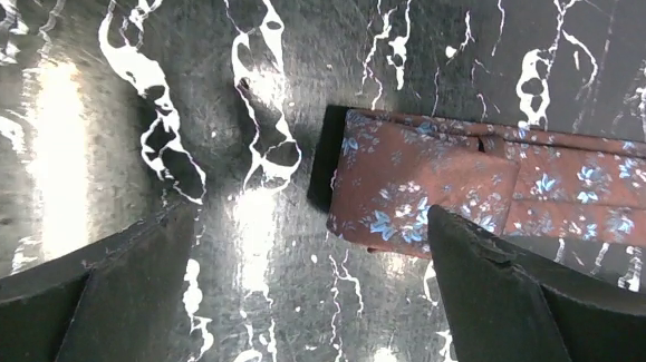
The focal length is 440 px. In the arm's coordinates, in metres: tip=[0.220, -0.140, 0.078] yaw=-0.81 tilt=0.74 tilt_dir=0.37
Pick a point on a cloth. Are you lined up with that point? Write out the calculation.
Cloth: pixel (514, 179)
Going straight down, the gripper lands at: (266, 167)
Error right in the picture: about 0.103 m
Error up in the picture: about 0.000 m
Picture right, in the arm's axes = (cos(yaw), sin(yaw)) = (cos(-0.81), sin(-0.81)) = (0.689, -0.724)
Picture up, in the arm's axes = (-sin(yaw), cos(yaw)) = (0.724, 0.689)
Move = error right * picture right + error up * picture up = 0.103 * (0.689, -0.724) + 0.000 * (0.724, 0.689) = (0.071, -0.075) m
Goal = tip + move = (0.220, -0.140) + (0.071, -0.075) = (0.291, -0.215) m
Length of the move = sqrt(0.071^2 + (-0.075)^2) = 0.103 m
Lined up (within 0.02 m)? 0.103 >= 0.02, so no
